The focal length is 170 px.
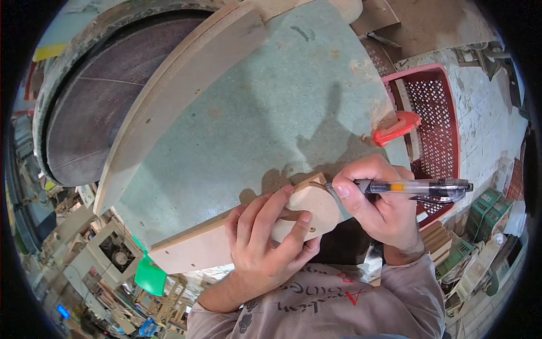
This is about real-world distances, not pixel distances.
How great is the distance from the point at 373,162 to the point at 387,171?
0.013 m

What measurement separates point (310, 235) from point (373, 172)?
109mm

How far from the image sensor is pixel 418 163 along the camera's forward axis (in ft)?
2.314

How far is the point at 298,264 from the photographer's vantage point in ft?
0.601

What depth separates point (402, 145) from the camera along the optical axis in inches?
6.04

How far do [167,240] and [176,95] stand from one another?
243 mm

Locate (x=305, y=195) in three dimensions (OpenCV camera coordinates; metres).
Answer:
(0.033, 0.022, 0.170)

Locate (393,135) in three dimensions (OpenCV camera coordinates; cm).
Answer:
(11.7, -3.7, 13.5)

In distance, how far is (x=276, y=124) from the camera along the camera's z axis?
6.41 inches

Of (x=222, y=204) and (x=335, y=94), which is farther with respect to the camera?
(x=222, y=204)

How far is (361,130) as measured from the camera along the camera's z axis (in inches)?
6.06

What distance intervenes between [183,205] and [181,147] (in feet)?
0.271

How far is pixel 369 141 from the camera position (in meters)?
0.157

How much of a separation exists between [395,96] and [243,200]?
0.814 m

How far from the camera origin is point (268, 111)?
15.8cm

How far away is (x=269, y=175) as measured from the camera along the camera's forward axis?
18.4 centimetres

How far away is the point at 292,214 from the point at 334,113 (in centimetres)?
11.2

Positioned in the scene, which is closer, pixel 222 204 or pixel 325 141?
pixel 325 141

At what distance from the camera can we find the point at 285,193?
0.164m

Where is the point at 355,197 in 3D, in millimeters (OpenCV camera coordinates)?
(66, 19, 124)
